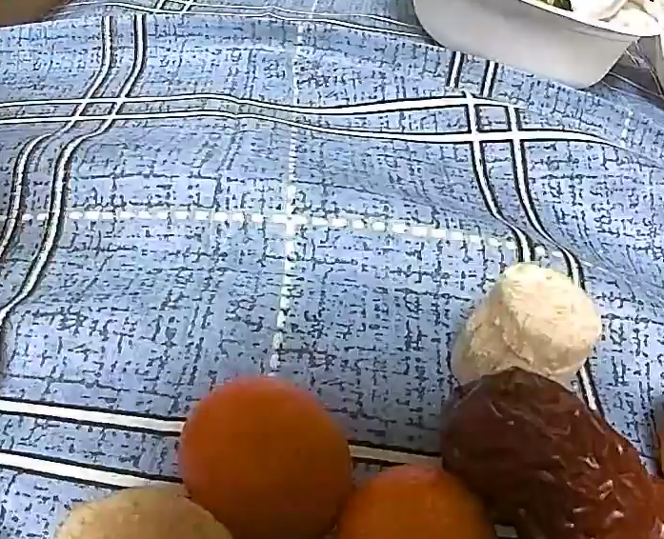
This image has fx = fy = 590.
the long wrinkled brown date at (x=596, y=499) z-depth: 3.3 inches
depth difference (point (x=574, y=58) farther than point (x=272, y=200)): 3.3 inches
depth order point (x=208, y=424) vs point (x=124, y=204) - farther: point (x=124, y=204)
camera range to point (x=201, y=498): 3.5 inches
